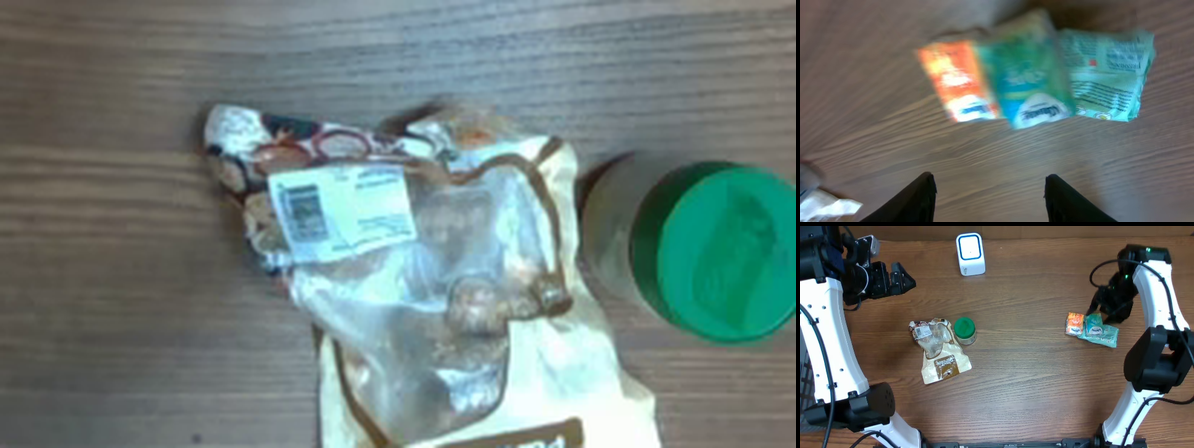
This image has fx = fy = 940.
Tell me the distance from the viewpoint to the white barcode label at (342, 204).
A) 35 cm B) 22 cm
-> A) 35 cm
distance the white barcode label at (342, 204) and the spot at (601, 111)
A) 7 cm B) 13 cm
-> B) 13 cm
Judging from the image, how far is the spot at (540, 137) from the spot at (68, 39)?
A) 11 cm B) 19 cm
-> B) 19 cm
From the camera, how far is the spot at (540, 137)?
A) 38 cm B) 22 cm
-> A) 38 cm
